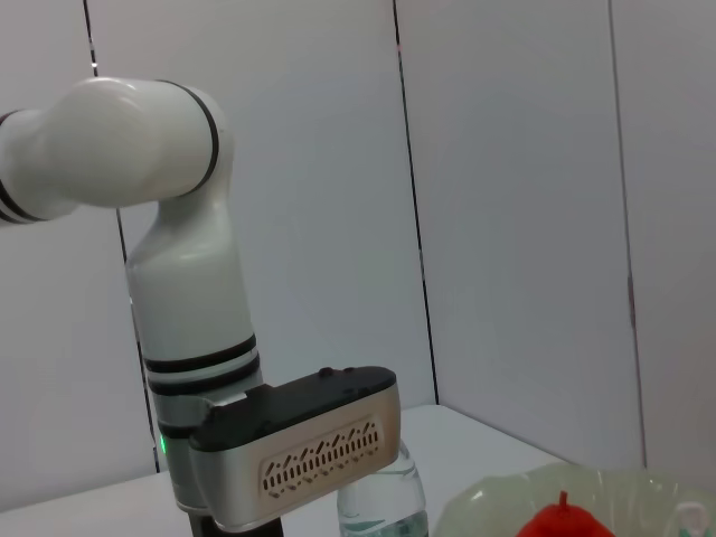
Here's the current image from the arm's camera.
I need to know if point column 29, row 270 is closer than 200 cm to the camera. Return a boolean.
True
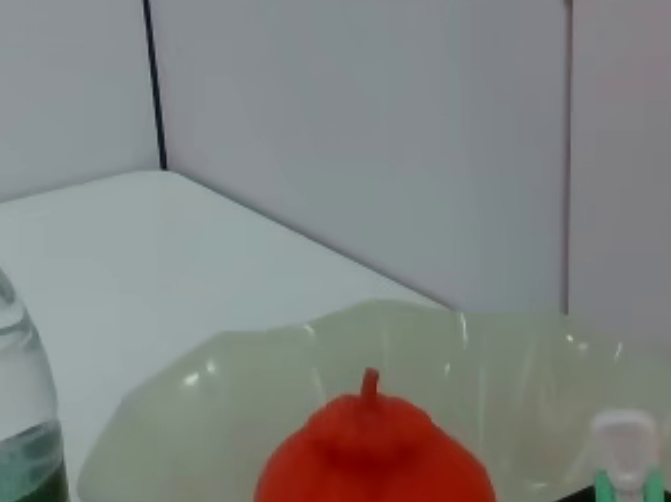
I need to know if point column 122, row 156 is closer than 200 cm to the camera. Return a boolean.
True
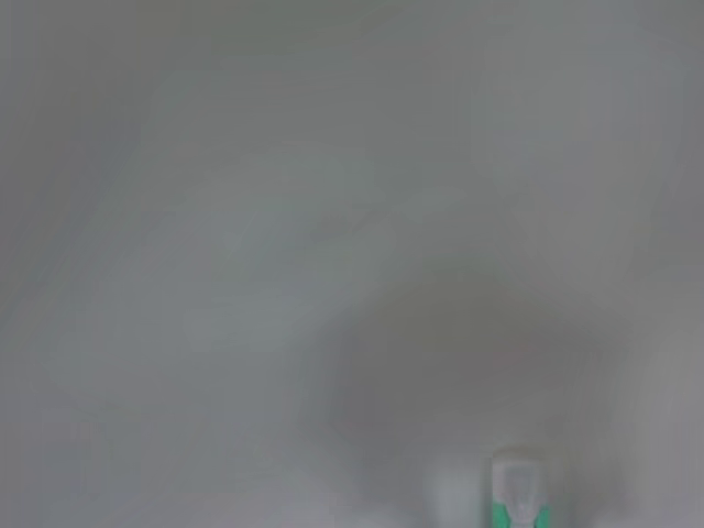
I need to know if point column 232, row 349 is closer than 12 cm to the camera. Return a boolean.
False
